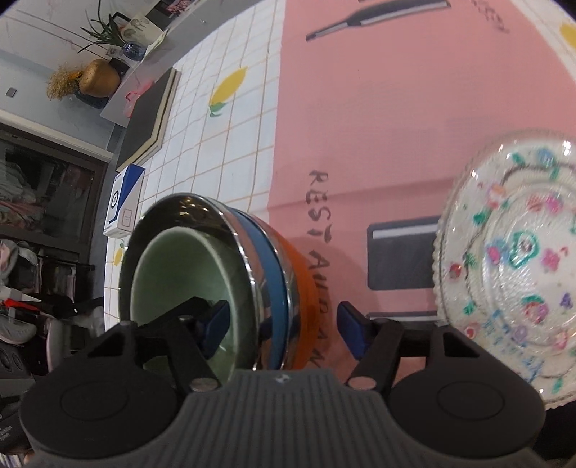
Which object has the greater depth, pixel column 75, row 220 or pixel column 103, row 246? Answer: pixel column 75, row 220
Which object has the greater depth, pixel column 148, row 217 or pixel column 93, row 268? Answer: pixel column 93, row 268
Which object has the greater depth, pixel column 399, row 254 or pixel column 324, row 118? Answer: pixel column 324, row 118
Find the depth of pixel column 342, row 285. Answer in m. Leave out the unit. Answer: 0.180
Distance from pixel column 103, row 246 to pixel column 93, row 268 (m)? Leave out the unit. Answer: 0.241
